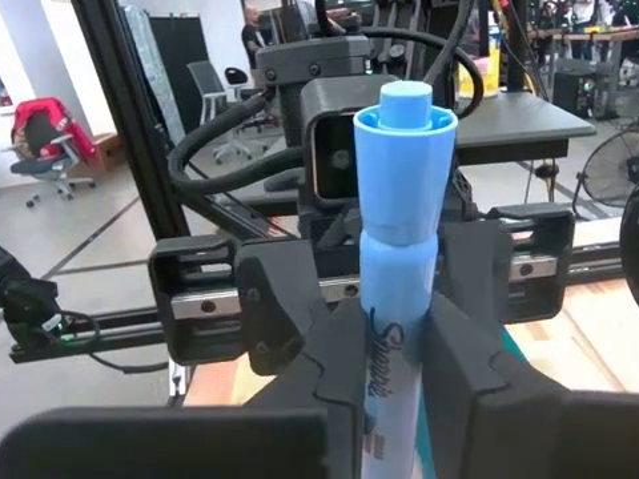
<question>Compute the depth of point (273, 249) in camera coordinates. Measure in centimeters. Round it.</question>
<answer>16</answer>
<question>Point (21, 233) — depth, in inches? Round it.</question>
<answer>157</answer>
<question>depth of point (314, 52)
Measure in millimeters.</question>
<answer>221</answer>
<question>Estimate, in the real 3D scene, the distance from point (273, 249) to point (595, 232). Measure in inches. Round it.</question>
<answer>28</answer>
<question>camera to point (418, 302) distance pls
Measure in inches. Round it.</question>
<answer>4</answer>
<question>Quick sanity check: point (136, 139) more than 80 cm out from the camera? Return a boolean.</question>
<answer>False</answer>
